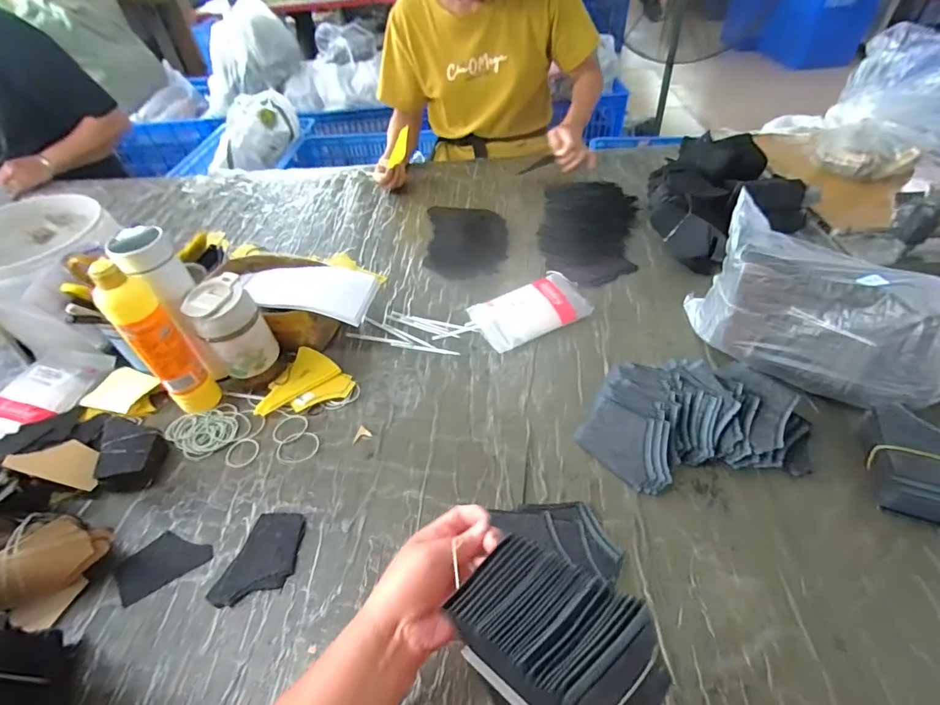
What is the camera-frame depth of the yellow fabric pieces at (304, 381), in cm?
67.1
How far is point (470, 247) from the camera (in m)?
0.900
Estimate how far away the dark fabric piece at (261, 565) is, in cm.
49.5
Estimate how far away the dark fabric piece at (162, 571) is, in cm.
50.9
